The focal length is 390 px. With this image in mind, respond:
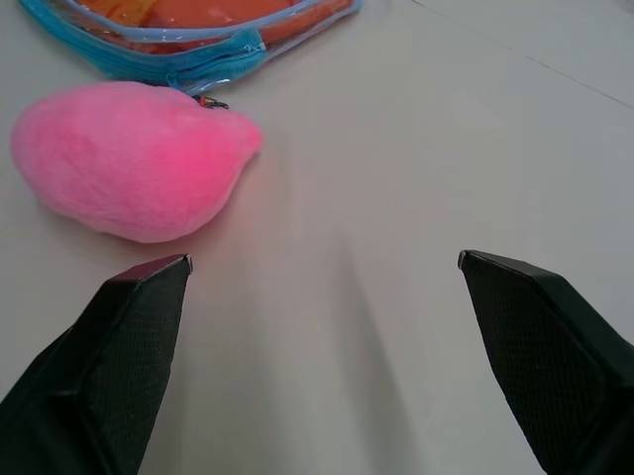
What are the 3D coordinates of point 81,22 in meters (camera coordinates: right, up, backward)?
(-0.132, 0.123, -0.222)

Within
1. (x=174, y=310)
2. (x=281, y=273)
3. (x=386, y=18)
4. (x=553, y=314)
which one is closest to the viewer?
(x=553, y=314)

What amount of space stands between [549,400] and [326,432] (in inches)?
3.26

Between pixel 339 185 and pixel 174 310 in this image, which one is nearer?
pixel 174 310

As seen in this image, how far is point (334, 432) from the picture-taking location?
0.429 feet

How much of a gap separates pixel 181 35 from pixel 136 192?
11.6 cm

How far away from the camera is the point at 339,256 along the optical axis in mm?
170

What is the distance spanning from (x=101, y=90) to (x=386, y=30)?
7.84 inches

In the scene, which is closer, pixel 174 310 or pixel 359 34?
pixel 174 310

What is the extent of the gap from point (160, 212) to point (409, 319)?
0.336ft

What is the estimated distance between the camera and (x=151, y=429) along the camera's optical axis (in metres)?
0.074

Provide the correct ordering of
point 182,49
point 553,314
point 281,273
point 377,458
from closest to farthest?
point 553,314, point 377,458, point 281,273, point 182,49

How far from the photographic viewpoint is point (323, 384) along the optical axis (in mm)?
140

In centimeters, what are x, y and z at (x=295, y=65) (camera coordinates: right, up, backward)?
(-1.0, 10.8, -24.5)

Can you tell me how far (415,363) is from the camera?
0.466ft

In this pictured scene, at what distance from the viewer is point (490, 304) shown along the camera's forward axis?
0.087 metres

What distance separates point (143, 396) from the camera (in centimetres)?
7.1

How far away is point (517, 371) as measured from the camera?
7.6 centimetres

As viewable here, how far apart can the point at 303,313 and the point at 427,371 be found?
5.1 centimetres

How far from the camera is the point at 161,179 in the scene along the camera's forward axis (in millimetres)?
141

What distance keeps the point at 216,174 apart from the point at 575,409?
0.437ft

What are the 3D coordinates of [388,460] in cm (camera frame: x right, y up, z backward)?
(2.5, -7.3, -12.6)

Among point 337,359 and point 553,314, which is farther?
point 337,359
